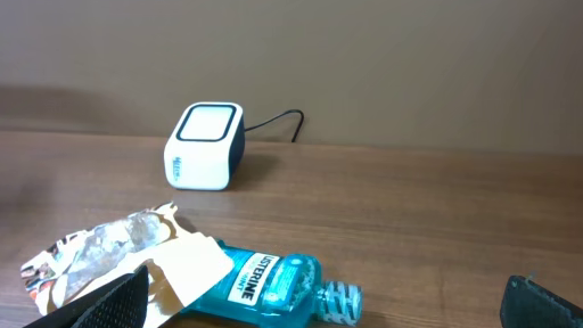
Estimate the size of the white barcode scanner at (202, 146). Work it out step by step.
Actual size ≈ 10.5 cm
Endpoints: (165, 146), (244, 146)
Size in pixels = 244 - 165 = 79 px
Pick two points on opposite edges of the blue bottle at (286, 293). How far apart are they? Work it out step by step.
Actual size ≈ 11.3 cm
Endpoints: (219, 283), (361, 305)
Size in pixels = √((361 - 219)² + (305 - 283)²) = 144 px
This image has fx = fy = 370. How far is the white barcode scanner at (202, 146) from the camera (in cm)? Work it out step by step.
Depth = focal length · actual size / size in pixels = 370 · 10.5 / 79 = 49.2 cm
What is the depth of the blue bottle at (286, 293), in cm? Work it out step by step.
Depth = focal length · actual size / size in pixels = 370 · 11.3 / 144 = 29.0 cm
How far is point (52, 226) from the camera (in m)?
0.429
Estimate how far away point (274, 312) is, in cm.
27.2
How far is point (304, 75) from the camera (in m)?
0.589
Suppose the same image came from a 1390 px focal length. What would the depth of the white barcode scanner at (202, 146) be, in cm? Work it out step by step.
Depth = focal length · actual size / size in pixels = 1390 · 10.5 / 79 = 184.7 cm
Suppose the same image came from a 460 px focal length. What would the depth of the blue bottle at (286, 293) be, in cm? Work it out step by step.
Depth = focal length · actual size / size in pixels = 460 · 11.3 / 144 = 36.1 cm
